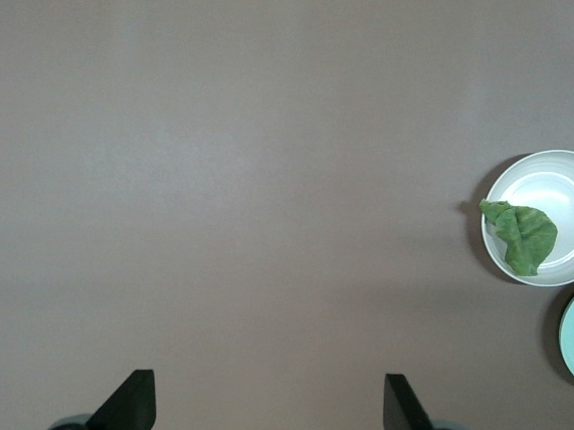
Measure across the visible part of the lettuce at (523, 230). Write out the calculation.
Real span ≈ 7.3 cm
Edge pixels: (504, 240), (549, 218)
Apparent span = sqrt((549 - 504)^2 + (240 - 218)^2) = 50 px
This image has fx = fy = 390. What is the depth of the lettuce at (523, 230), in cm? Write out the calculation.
Depth = focal length * real span / apparent span = 390 * 7.3 / 50 = 56.9 cm
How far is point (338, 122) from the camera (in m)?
0.58
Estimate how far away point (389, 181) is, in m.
0.58
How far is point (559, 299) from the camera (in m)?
0.60
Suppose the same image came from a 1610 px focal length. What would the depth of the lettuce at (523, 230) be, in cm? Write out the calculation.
Depth = focal length * real span / apparent span = 1610 * 7.3 / 50 = 235.1 cm
